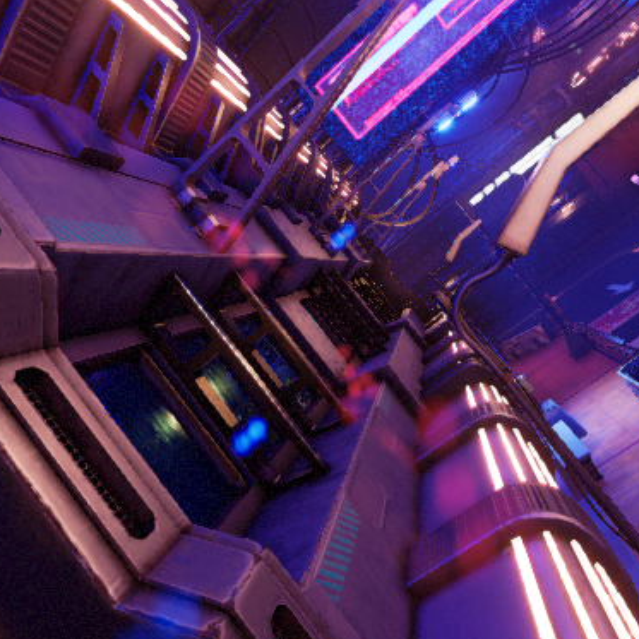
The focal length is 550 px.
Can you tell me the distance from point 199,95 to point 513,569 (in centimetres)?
455

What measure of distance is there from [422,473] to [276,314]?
2.47 meters

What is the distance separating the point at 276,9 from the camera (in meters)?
11.9

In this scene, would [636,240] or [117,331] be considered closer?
[117,331]

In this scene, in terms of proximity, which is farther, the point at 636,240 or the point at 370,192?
the point at 370,192

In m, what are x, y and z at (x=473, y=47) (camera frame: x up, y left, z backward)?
(10.13, -5.71, -20.64)

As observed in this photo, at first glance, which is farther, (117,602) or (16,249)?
(16,249)

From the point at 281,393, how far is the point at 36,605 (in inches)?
133

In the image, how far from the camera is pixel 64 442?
4.77ft

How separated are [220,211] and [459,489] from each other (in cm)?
307

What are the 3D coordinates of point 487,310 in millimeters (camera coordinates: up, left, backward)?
(622, -12302, -40780)

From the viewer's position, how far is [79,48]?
11.8 ft

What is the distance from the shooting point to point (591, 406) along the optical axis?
15.8 metres

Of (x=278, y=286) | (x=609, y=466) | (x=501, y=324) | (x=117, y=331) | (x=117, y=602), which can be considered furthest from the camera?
(x=501, y=324)

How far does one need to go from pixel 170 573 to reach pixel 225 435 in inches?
86.2

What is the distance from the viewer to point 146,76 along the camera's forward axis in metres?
4.36

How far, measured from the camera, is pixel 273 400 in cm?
347

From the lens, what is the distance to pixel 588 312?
25.2m

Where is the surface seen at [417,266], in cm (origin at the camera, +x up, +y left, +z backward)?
(425, -776, -4422)

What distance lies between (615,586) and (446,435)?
2.06 metres

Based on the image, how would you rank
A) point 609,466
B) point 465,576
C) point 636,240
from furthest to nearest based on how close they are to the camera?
point 636,240 > point 609,466 > point 465,576

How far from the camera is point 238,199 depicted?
5.90 metres

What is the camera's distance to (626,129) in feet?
132
